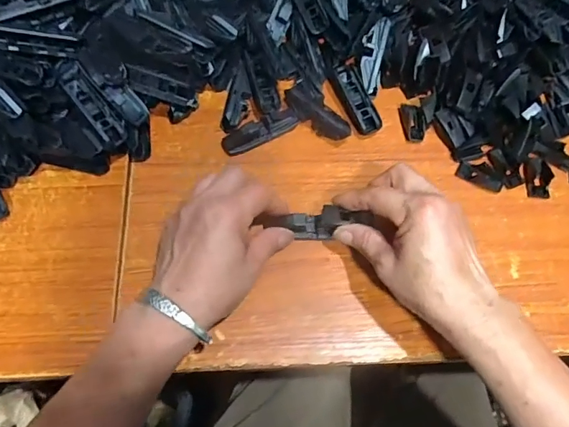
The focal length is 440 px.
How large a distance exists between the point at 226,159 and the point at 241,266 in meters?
0.135

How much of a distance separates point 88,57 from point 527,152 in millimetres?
410

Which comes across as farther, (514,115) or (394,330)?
(514,115)

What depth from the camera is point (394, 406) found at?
476 mm

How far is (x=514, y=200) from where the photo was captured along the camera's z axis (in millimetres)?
408

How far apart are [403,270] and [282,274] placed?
0.110m

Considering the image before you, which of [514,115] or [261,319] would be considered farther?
[514,115]

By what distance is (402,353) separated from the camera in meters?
0.352

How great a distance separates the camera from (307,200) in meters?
0.401

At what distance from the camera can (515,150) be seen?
419mm

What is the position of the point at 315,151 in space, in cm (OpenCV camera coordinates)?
(2.9, -6.0, 42.5)

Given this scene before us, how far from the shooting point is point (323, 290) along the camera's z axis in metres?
0.371

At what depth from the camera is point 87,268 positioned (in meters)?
0.369

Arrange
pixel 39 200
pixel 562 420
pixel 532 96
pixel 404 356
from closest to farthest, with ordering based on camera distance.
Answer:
pixel 562 420 → pixel 404 356 → pixel 39 200 → pixel 532 96

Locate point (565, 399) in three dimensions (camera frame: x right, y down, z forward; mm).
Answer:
(168, 111, 264)

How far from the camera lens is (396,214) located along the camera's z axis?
313 mm

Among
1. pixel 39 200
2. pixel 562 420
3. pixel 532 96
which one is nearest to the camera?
pixel 562 420

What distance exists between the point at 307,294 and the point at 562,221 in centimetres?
24.5

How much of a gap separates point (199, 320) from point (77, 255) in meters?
0.144

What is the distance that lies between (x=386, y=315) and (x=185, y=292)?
164 millimetres

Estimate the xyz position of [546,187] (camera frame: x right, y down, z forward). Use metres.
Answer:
(0.243, -0.024, 0.410)

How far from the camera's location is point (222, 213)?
1.025 ft

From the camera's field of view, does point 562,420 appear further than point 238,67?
No
